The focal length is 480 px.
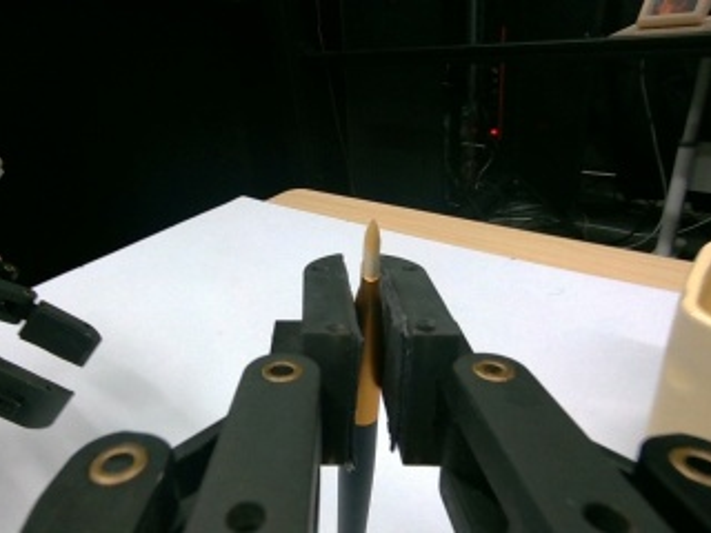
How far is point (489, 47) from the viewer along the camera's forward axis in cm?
109.0

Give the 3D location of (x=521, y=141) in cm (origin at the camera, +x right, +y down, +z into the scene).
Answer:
(65.9, -50.4, 198.9)

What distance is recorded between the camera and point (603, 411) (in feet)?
0.963

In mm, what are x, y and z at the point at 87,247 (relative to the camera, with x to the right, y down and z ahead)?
(-721, -51, 1245)

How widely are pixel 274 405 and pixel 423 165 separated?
5.425ft

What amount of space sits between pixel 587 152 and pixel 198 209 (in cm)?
152.5

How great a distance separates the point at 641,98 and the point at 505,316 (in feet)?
5.269

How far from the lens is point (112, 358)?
1.246 feet

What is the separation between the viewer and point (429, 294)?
0.090 metres

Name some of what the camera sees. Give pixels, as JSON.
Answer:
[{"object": "stick", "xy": [367, 334]}]

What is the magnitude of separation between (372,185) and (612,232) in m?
0.903

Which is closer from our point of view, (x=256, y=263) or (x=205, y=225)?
(x=256, y=263)

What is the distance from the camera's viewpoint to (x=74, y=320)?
0.263 metres

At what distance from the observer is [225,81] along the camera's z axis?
4.866 ft

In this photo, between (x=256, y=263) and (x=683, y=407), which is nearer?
(x=683, y=407)

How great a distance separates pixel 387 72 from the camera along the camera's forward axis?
1529 millimetres

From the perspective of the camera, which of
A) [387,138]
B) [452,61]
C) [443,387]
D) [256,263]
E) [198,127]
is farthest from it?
[387,138]

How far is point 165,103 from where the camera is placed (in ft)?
4.390
